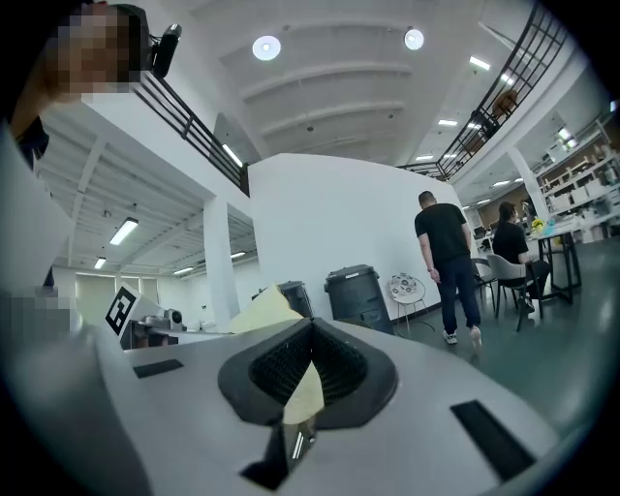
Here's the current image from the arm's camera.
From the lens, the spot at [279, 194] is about 255 centimeters away.
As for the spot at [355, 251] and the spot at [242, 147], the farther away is the spot at [242, 147].
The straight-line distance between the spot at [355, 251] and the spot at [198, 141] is 293 centimeters.
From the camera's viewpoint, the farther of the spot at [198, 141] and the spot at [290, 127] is the spot at [290, 127].
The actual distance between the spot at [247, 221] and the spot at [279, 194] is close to 77 centimeters.
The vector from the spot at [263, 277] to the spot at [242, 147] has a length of 488 centimeters.
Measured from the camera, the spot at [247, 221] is 255 centimeters away.
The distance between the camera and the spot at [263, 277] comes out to 233 centimeters.
